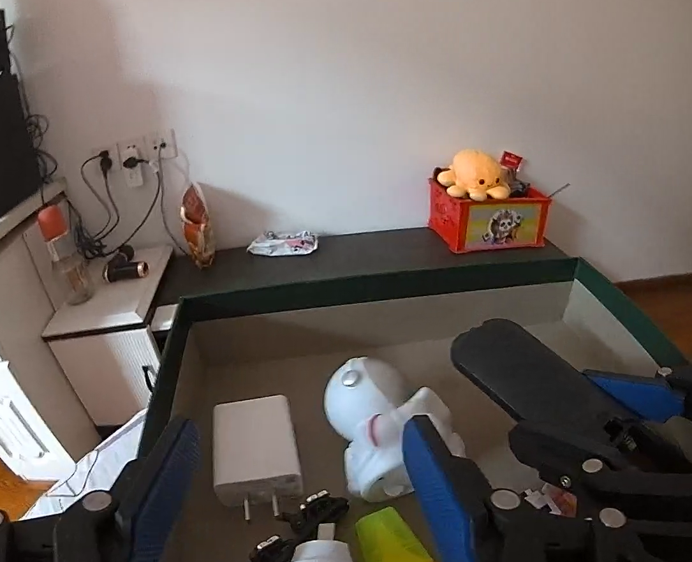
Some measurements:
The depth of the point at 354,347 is 0.251 m.
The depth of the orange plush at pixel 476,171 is 0.988 m.
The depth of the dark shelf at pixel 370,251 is 1.090 m.
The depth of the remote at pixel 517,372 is 0.158 m.
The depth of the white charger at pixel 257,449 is 0.163 m.
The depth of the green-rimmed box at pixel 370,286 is 0.234 m.
